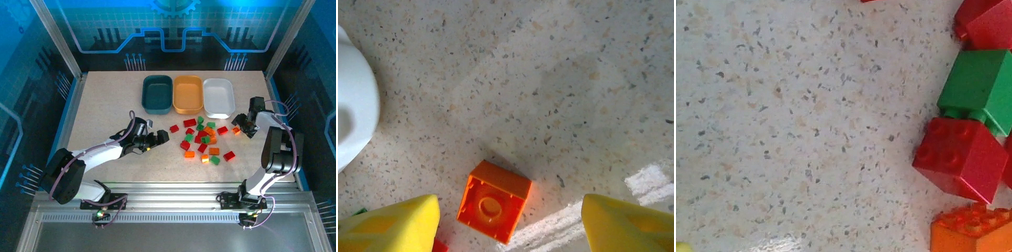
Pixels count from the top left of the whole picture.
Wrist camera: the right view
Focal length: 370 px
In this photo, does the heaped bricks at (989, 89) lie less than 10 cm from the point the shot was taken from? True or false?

False

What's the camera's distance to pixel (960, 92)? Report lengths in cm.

Approximately 20.2 cm

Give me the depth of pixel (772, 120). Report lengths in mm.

Approximately 149 mm

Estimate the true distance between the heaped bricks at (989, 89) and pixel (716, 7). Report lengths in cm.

Approximately 13.5 cm

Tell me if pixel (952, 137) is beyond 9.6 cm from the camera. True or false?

True

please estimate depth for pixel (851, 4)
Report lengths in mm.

Approximately 167 mm

